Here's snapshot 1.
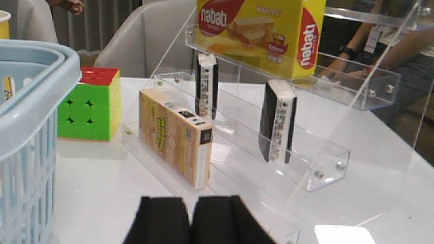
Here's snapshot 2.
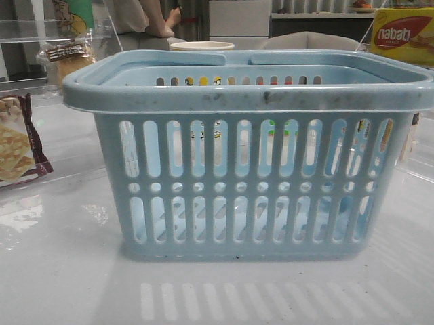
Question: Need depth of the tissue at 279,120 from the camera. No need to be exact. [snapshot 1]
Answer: 39 cm.

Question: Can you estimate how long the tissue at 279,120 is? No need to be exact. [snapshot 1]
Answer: 8 cm.

